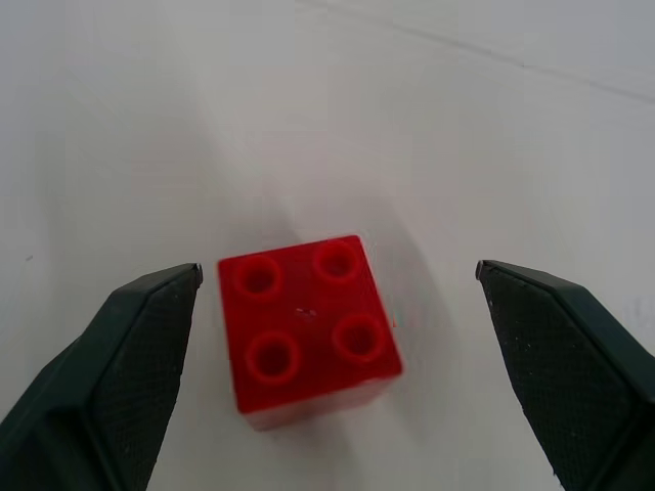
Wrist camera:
Going straight from the red brick located at (307, 332) to point (242, 238) covers 5.6 cm.
Between the red brick located at (307, 332) and point (141, 350), the more distant from the lens is the red brick located at (307, 332).
In camera coordinates, point (431, 310) has a depth of 12.1 cm.
When point (272, 403) and point (242, 238) are compared by camera distance, the farther is point (242, 238).
Along the camera's viewing axis, point (351, 256) is 9.8 cm out.
Point (320, 212) is at a depth of 14.1 cm.
The camera is separated from point (307, 213) by 14.0 cm.
